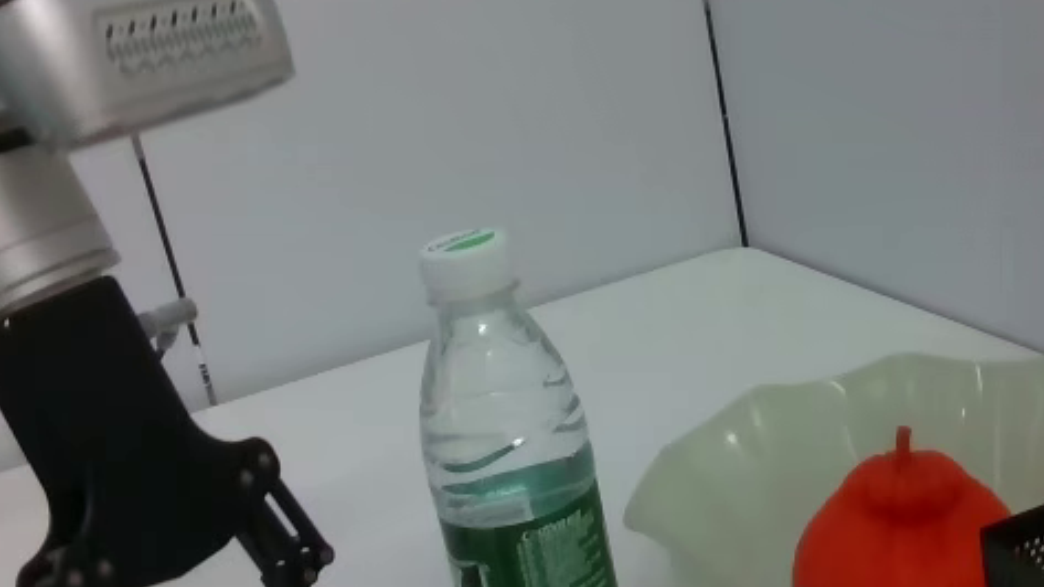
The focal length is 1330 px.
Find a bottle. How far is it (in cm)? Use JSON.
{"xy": [515, 482], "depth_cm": 46.3}
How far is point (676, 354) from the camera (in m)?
0.825
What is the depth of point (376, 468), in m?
0.736
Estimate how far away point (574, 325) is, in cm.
90.8
